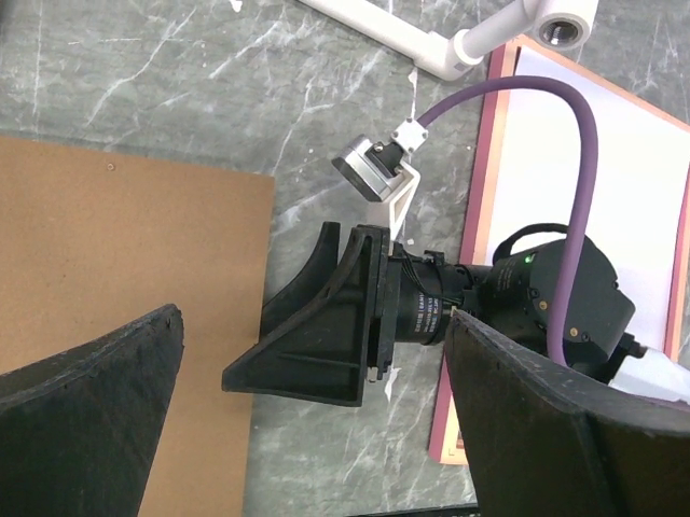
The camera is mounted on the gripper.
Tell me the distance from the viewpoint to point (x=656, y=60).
61.2 centimetres
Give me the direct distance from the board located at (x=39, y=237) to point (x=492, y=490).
33.8 centimetres
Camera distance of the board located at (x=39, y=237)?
32.3 centimetres
